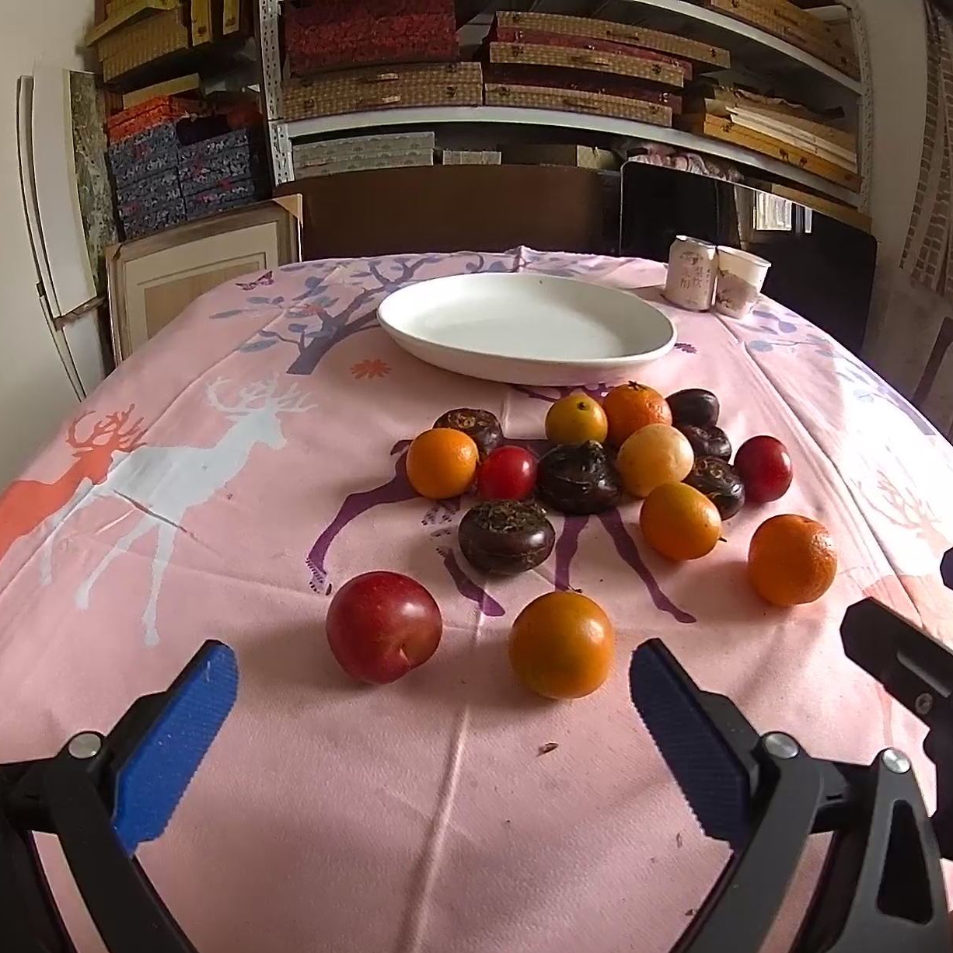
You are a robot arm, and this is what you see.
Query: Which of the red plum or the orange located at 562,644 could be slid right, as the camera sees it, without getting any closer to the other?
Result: the orange
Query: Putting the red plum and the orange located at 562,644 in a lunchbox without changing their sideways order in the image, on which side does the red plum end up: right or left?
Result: left
